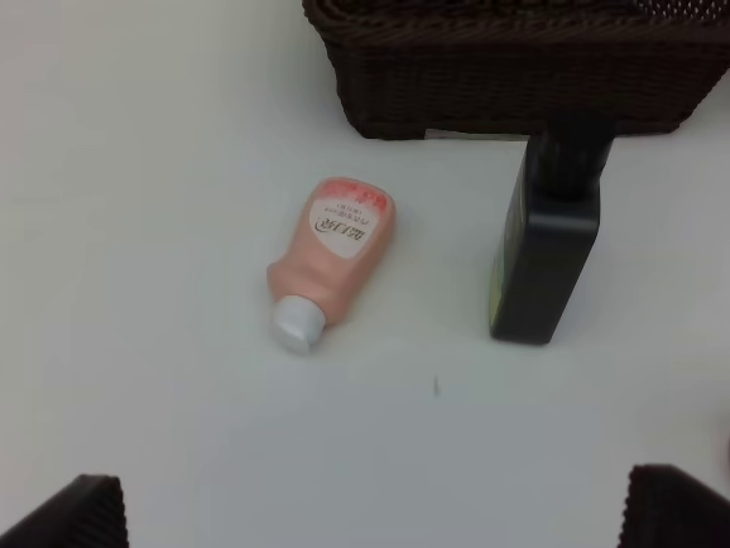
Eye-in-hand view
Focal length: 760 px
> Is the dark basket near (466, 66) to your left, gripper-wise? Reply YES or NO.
NO
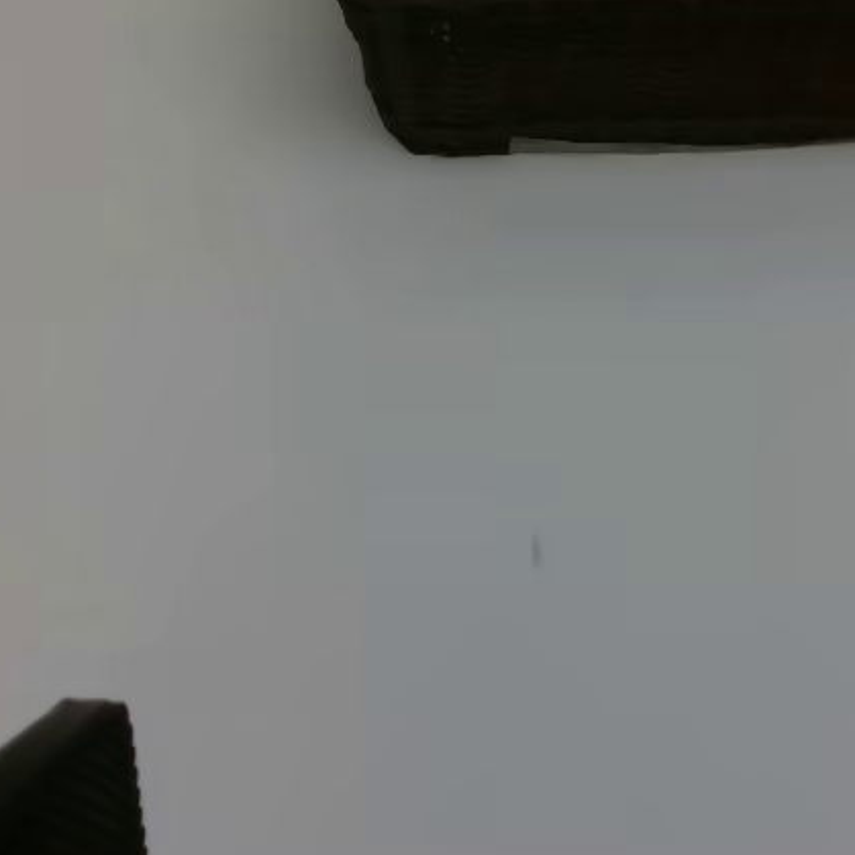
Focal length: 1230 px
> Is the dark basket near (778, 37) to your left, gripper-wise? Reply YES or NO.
NO
